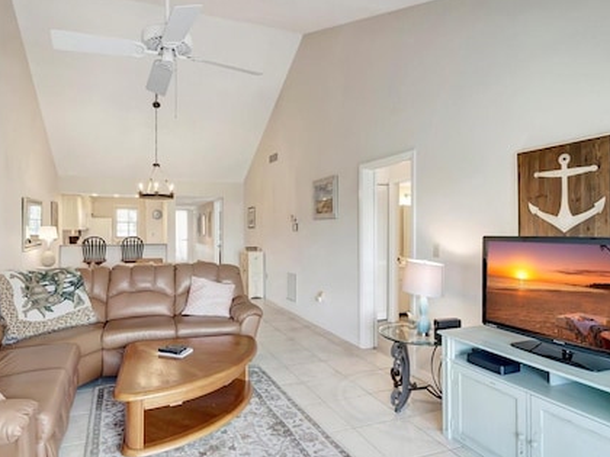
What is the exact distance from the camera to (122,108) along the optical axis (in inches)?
224

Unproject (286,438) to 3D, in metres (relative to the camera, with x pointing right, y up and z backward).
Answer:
(-0.13, -1.35, -2.46)

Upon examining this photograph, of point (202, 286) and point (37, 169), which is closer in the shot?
point (202, 286)

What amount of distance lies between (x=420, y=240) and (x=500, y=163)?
92 centimetres

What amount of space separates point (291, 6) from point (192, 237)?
1022cm

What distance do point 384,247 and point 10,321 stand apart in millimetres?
4070

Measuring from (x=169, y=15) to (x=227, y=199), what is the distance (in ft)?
19.4

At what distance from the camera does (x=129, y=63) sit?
195 inches

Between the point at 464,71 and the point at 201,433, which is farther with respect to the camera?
the point at 464,71

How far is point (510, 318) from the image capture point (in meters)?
2.47

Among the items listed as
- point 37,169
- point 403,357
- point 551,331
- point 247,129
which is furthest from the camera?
point 247,129

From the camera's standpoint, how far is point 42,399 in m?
1.88

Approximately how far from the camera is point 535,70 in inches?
104

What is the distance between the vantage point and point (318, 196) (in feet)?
16.8

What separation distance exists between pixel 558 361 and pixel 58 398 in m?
2.65

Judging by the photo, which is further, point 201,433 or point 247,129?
point 247,129

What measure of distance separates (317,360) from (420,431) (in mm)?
1461

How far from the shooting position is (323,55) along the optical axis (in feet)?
16.1

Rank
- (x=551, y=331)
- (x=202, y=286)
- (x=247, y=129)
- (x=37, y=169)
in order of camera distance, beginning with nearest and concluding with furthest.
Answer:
(x=551, y=331) < (x=202, y=286) < (x=37, y=169) < (x=247, y=129)

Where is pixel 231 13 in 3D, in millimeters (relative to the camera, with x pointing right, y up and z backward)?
(-797, 2268, -4036)

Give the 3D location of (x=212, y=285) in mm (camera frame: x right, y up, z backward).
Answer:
(-986, -596, -3953)

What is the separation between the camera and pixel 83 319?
3.27 m

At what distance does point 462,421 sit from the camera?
251cm
